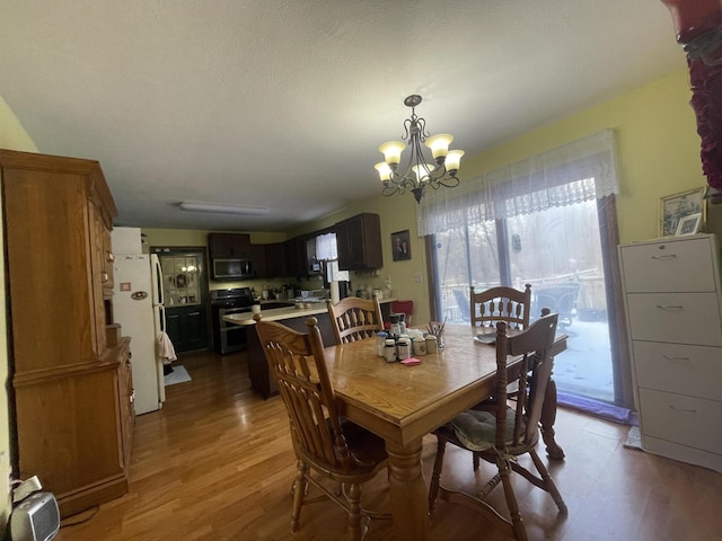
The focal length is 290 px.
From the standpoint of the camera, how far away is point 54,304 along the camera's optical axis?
1.58 m

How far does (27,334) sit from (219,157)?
1.80 meters

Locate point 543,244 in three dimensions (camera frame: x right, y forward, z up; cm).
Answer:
(162, 262, 24)

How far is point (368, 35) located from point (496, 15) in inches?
23.0

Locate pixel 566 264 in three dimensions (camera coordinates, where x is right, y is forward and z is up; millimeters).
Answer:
(1733, 2480, 52)

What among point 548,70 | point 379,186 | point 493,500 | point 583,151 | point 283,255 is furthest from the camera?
point 283,255

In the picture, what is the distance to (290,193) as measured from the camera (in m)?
3.83

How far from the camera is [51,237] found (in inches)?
62.7

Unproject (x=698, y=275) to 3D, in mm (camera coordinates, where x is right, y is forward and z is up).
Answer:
(1839, 1604, -28)

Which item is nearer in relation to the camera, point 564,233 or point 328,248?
point 564,233

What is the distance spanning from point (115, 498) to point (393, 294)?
3.15m

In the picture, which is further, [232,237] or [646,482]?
[232,237]

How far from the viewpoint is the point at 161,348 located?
9.59 feet

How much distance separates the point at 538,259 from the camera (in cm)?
265

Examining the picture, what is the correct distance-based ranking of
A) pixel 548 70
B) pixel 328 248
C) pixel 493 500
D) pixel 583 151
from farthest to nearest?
1. pixel 328 248
2. pixel 583 151
3. pixel 548 70
4. pixel 493 500

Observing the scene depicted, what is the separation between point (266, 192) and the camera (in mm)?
3709

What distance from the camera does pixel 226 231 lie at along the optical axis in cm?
598

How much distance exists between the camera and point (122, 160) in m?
2.56

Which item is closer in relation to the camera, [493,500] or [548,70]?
[493,500]

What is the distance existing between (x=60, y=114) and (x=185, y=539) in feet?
8.30

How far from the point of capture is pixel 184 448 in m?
2.21

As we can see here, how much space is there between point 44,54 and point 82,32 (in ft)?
0.96

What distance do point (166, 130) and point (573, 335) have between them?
3597mm
